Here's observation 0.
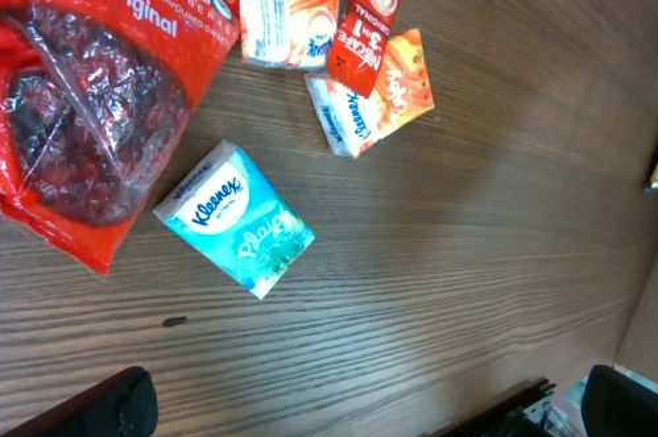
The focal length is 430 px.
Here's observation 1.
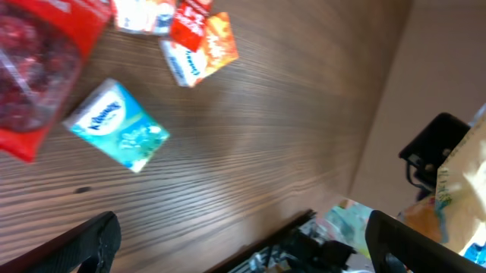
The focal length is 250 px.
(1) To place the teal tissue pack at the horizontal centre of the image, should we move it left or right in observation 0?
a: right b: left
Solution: a
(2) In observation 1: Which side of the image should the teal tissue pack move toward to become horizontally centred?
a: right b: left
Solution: a
